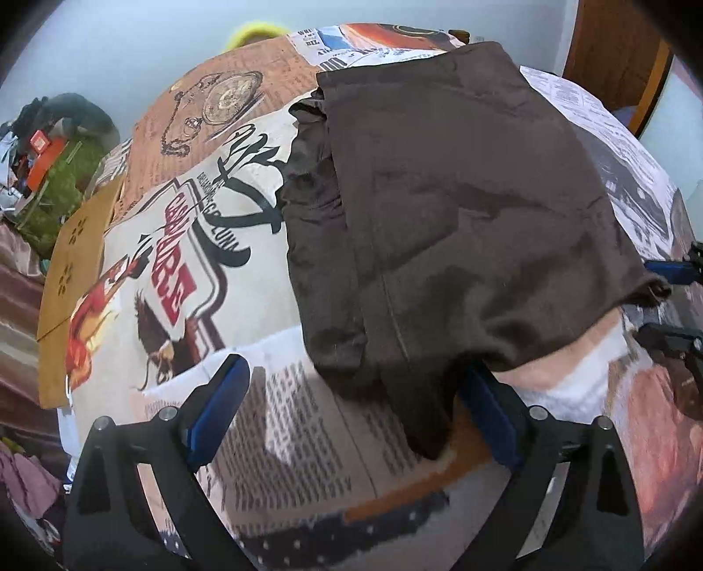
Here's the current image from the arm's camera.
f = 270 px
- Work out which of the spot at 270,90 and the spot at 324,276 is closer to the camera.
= spot at 324,276
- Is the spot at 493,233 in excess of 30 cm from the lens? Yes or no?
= No.
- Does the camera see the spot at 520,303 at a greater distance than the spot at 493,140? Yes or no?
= No.
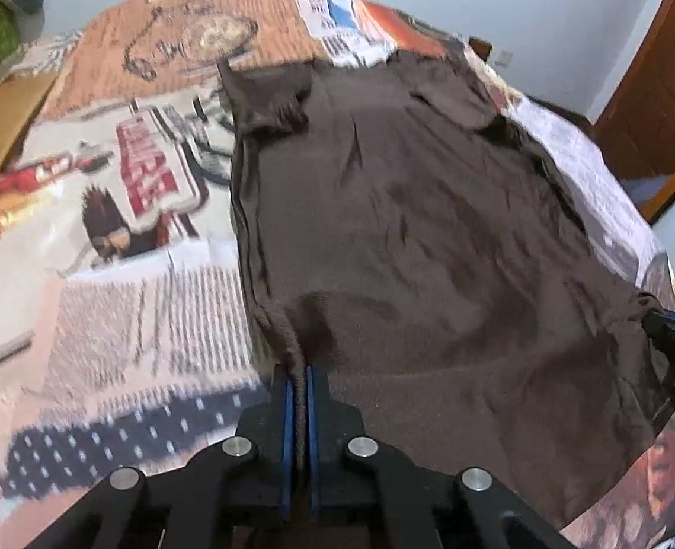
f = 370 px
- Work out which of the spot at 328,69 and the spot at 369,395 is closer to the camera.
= spot at 369,395
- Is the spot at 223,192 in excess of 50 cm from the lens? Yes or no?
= No.
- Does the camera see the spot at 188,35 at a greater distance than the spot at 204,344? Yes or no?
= Yes.
